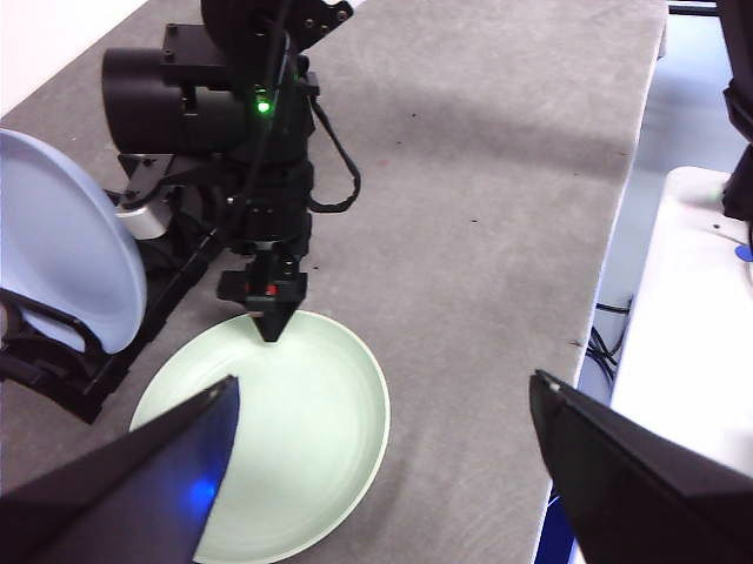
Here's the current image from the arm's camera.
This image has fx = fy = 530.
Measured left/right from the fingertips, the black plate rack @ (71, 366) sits 0.268 meters to the left.
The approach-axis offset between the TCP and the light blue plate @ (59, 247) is 0.329 meters.
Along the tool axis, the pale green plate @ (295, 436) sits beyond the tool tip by 0.246 meters.
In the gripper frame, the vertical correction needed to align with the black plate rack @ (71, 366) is 0.155 meters down.
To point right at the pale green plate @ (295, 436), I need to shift 0.071 meters to the left and 0.189 meters down.
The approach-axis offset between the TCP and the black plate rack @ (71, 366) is 0.298 meters.
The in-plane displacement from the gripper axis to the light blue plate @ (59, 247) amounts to 0.275 meters to the left and 0.059 meters down.
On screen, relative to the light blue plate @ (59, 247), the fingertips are lower.
